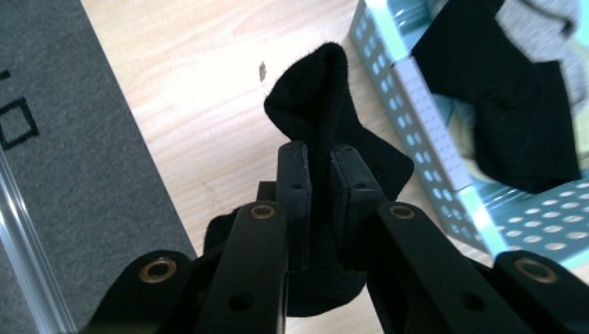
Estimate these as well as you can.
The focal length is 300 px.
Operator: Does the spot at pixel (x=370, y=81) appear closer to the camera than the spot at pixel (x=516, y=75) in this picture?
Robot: No.
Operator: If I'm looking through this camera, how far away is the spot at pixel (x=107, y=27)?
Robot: About 24.7 cm.
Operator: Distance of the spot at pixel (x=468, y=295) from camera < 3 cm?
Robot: No.
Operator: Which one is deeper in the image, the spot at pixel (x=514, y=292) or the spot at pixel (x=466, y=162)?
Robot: The spot at pixel (x=466, y=162).
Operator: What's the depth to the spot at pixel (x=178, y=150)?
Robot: About 24.5 cm.
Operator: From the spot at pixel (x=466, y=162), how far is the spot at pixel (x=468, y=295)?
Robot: About 21.2 cm.
